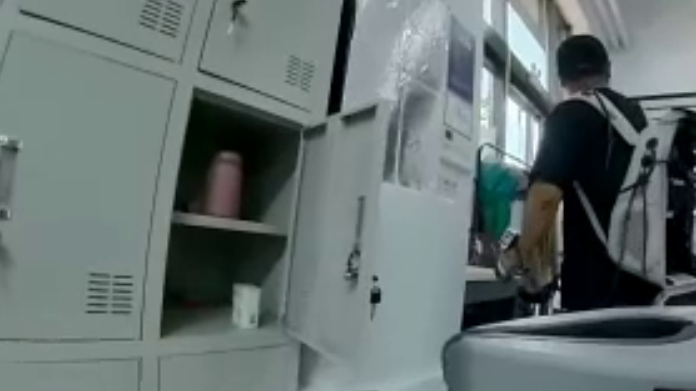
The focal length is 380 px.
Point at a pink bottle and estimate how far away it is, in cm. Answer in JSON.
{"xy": [224, 184], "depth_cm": 72.3}
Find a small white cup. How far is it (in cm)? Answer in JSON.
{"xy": [244, 307], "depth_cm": 70.7}
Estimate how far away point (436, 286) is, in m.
1.048
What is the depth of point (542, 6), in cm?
459.5
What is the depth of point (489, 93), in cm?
317.0
